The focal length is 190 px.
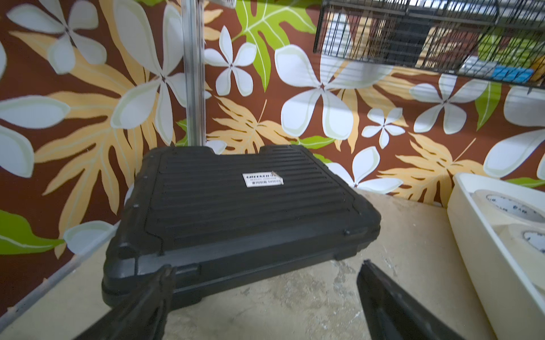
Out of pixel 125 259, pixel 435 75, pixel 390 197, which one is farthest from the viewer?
pixel 390 197

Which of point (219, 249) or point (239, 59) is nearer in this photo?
point (219, 249)

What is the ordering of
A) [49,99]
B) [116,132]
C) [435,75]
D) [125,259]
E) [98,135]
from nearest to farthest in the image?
[125,259] < [49,99] < [98,135] < [116,132] < [435,75]

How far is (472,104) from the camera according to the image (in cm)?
42.1

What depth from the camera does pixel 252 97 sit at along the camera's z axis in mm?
502

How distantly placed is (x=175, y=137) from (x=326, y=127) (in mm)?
388

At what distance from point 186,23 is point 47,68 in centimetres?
29.9

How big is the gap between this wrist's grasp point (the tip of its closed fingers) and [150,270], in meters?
0.148

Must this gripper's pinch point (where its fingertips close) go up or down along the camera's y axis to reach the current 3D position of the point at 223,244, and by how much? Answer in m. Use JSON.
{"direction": "down", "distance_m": 0.030}

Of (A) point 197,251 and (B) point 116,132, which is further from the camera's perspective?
(B) point 116,132

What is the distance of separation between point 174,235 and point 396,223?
417 mm

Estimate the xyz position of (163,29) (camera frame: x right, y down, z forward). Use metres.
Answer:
(-0.212, -0.256, 0.377)

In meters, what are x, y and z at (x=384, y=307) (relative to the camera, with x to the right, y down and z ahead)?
(0.047, 0.054, 0.078)

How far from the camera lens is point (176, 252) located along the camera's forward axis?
19.4cm

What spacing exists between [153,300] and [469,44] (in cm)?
50.0

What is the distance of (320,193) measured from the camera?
0.318m

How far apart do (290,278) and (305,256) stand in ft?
0.141

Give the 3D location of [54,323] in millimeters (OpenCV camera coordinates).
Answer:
(-219, 149, 193)

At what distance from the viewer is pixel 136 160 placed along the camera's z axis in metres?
0.371

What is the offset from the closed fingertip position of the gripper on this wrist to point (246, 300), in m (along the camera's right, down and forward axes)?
(-0.029, 0.105, 0.143)

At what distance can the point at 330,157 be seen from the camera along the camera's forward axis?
0.528 metres

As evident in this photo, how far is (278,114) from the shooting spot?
506 millimetres

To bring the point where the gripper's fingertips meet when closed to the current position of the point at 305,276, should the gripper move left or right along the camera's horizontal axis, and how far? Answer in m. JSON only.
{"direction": "right", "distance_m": 0.051}

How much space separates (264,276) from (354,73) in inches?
17.09

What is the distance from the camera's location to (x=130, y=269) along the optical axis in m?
0.176

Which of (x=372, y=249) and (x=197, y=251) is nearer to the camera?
(x=197, y=251)

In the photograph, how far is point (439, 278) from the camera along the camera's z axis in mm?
297
